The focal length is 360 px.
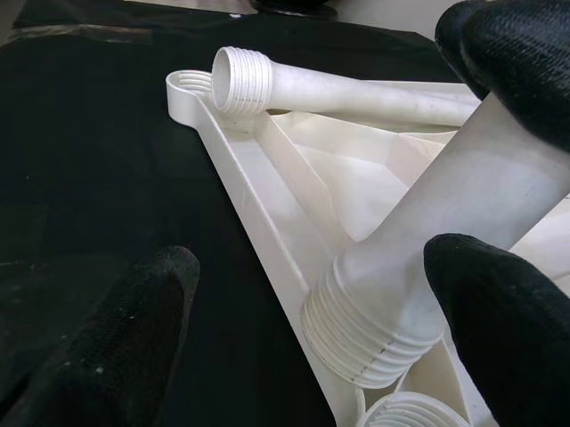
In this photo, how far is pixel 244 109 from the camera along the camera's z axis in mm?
299

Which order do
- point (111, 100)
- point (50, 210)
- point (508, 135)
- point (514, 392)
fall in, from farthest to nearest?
point (111, 100) > point (50, 210) > point (508, 135) > point (514, 392)

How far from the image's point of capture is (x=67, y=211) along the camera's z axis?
0.750ft

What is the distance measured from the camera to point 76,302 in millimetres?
185

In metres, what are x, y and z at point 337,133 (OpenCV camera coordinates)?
(0.050, -0.074, 0.343)

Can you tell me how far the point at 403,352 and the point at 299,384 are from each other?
0.194 ft

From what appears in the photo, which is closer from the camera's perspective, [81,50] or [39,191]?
[39,191]

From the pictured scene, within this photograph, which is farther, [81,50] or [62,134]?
[81,50]

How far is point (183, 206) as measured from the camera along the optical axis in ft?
0.831

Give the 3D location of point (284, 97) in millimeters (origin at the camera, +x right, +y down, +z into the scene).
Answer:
(0, -95, 301)

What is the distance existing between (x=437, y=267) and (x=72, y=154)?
273 millimetres

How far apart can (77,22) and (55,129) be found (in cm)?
28.4

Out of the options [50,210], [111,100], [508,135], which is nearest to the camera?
[508,135]

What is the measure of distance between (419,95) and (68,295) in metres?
0.337

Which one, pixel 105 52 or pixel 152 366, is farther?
pixel 105 52

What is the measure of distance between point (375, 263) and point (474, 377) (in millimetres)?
54

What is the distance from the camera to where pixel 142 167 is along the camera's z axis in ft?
0.908

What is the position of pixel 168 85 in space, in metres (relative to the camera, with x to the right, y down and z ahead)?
(-0.105, -0.115, 0.328)

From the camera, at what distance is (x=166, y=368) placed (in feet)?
0.234

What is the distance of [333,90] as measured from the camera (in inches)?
12.47

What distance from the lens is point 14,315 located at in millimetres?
170

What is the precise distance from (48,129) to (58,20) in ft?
0.938

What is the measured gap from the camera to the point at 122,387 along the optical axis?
59 millimetres
